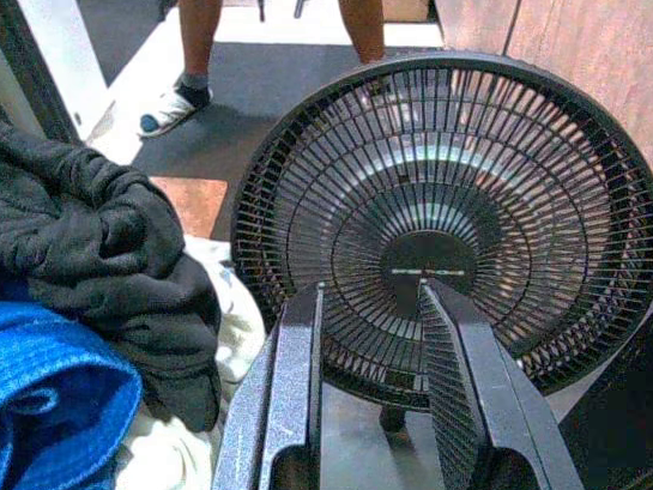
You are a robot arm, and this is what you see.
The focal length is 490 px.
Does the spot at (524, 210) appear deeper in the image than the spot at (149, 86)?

nope

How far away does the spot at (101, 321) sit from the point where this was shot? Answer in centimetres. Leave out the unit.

20

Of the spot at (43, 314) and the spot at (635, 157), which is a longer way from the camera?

spot at (635, 157)

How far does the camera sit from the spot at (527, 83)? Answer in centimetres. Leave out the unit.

32

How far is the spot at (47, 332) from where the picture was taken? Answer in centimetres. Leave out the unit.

18

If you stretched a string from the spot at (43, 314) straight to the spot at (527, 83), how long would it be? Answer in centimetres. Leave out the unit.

31

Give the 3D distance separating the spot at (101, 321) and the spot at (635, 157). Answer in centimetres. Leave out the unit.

34

